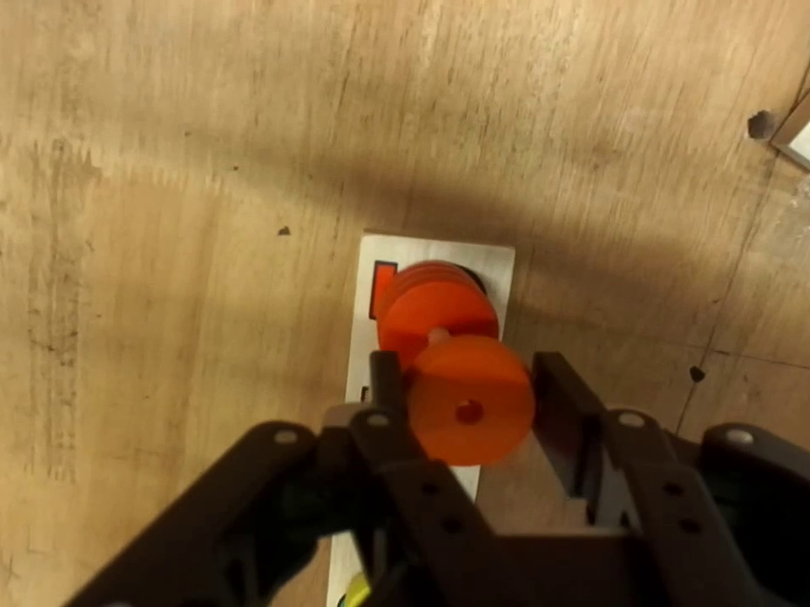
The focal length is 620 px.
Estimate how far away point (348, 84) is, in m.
0.21
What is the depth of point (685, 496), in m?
0.10
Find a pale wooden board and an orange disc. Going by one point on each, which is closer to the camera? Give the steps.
Pale wooden board: at (400, 249), depth ≈ 21.7 cm
Orange disc: at (467, 378), depth ≈ 15.5 cm
Compare the depths: 15.5 < 21.7
Closer to the camera: orange disc
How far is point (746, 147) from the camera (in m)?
0.21
